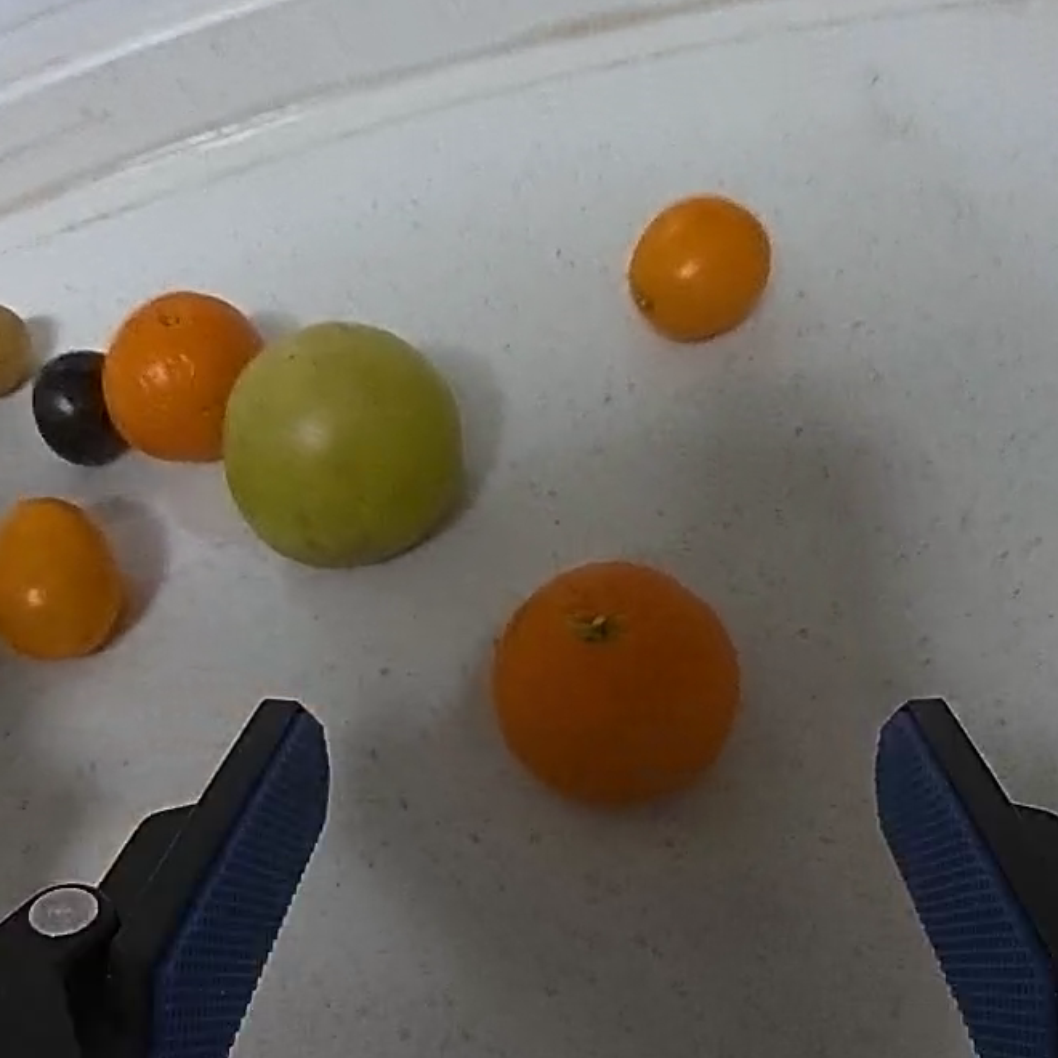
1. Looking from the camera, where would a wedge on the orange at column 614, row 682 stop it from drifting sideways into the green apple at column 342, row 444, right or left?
left
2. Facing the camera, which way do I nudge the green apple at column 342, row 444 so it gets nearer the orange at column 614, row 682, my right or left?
left
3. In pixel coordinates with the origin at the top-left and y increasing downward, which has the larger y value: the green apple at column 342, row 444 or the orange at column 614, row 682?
the orange
